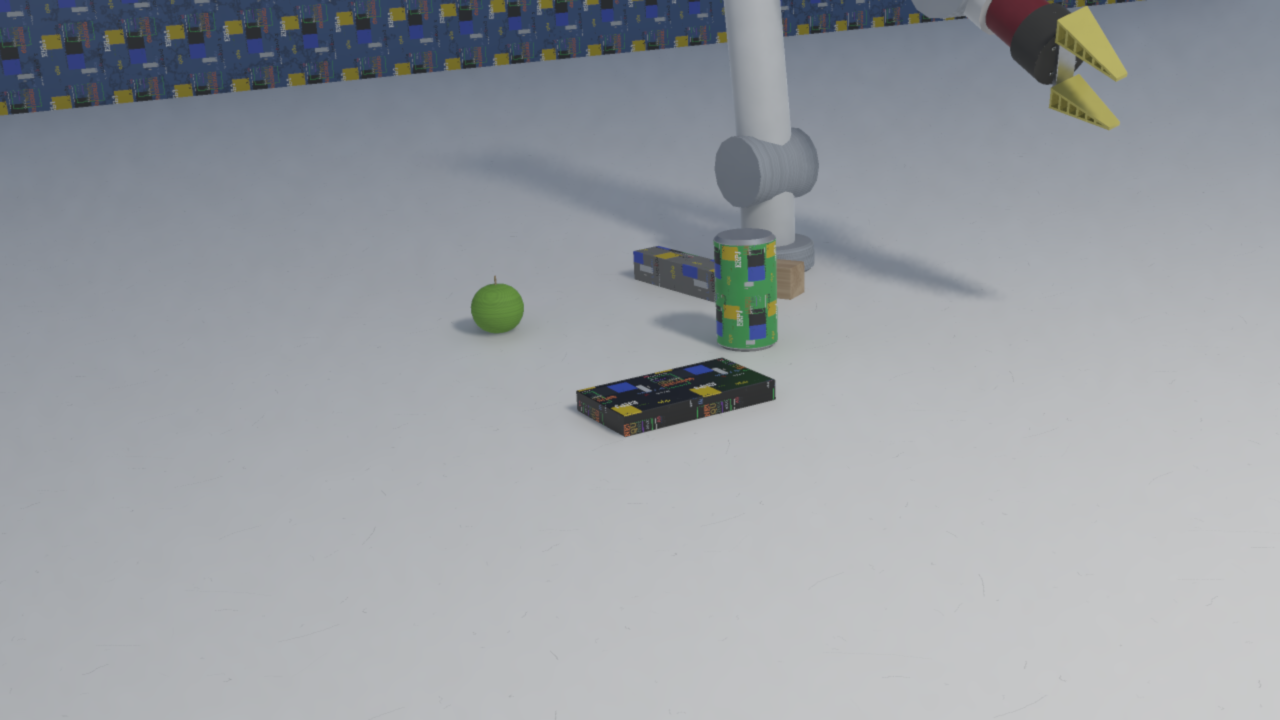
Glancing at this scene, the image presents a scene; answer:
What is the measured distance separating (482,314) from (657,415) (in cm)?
37.7

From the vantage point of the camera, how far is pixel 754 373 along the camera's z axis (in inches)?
55.64

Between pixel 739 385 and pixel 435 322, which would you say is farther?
pixel 435 322

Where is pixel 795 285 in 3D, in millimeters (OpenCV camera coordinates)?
(187, -90, 1753)

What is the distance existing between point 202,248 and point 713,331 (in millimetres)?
930

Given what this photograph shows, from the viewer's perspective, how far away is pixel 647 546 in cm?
109.4

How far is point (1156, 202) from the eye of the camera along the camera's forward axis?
217.6cm

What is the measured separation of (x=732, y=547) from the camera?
1.09 meters

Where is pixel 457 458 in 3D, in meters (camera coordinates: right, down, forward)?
(-0.162, 0.087, 1.290)

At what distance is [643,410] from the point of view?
4.347 feet

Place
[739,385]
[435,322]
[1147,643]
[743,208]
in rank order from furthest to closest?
[743,208] > [435,322] > [739,385] > [1147,643]

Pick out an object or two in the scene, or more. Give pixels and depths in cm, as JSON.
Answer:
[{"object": "block", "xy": [789, 278], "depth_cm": 173.9}]

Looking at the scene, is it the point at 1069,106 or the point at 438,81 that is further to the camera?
the point at 438,81

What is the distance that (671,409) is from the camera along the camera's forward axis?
1.34 metres

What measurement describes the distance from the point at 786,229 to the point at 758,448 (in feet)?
2.10

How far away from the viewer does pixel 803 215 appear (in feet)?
7.24

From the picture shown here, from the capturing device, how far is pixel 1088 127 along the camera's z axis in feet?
9.43

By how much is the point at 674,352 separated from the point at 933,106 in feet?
6.18
